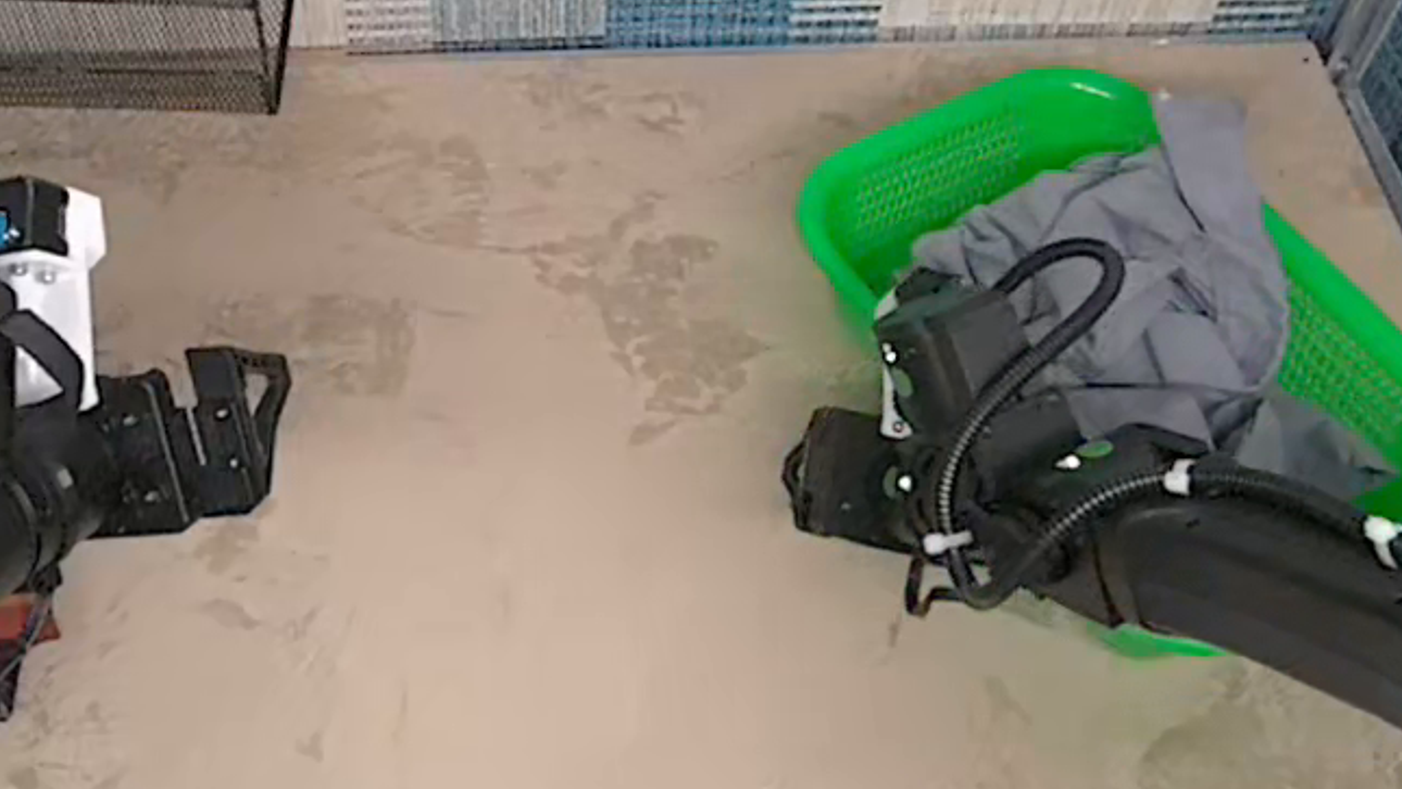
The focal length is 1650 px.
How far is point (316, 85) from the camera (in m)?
1.224
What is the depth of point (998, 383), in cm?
73.2
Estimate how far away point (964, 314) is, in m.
0.733
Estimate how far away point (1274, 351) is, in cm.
98.1
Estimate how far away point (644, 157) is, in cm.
118.4
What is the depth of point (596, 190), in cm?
116.1
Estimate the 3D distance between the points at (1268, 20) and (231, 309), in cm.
82.2
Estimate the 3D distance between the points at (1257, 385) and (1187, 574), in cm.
40.8
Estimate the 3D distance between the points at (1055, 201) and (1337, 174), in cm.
31.1
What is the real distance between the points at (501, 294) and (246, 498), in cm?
47.3
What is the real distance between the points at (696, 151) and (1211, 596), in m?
0.615
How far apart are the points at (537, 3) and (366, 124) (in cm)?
16.1
